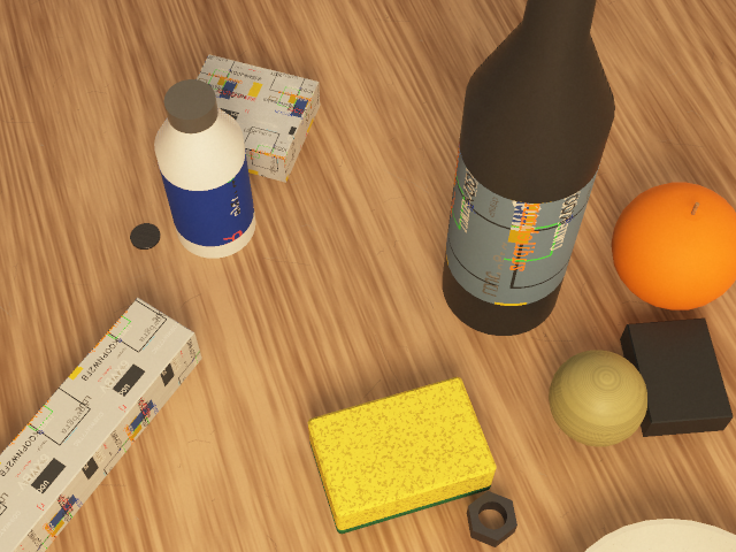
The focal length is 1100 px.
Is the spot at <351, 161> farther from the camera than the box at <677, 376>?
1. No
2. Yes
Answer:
2
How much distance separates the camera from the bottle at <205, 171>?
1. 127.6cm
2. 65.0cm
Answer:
2
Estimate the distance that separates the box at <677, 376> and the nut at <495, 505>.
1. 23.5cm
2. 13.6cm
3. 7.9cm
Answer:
2
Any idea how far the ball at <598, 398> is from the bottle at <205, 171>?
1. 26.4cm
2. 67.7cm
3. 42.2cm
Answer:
1
